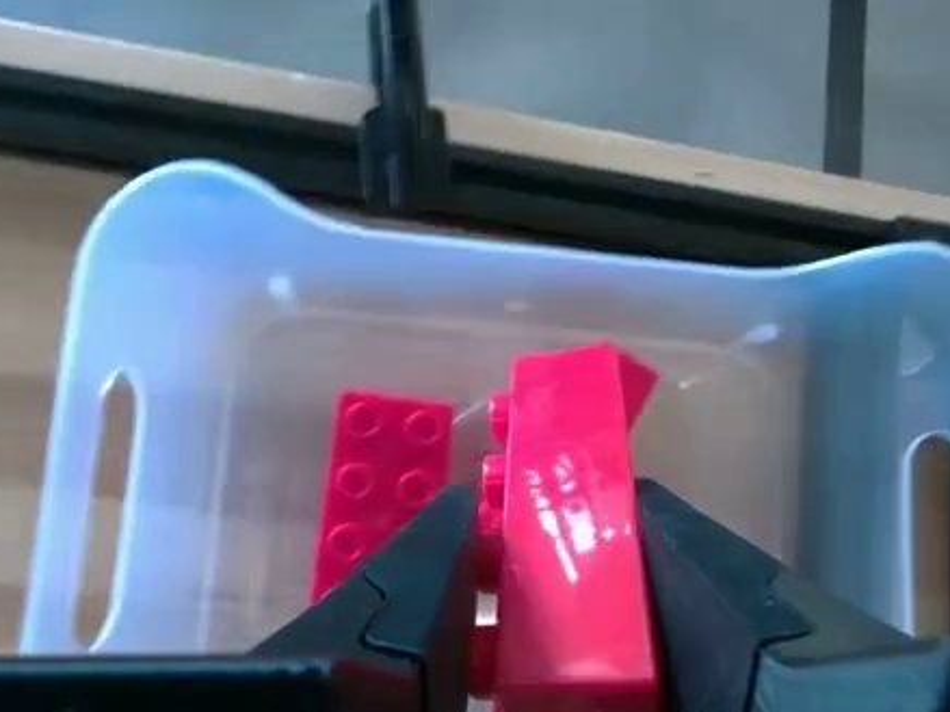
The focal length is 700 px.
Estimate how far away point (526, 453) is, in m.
0.10
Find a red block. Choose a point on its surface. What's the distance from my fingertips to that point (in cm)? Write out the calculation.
Where the fingertips would meet: pixel (550, 509), depth ~ 10.9 cm
Red block: pixel (568, 503), depth ~ 9.5 cm
Ahead = object depth - fingertip depth = 9.5 - 10.9 = -1.4 cm
Right of the fingertips ~ 0.1 cm
Down from the fingertips ~ -0.3 cm
Total distance = sqrt(ahead**2 + right**2 + down**2) = sqrt((-1.4)**2 + 0.1**2 + (-0.3)**2) = 1.4 cm
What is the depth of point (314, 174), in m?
0.21
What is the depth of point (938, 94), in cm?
122.2
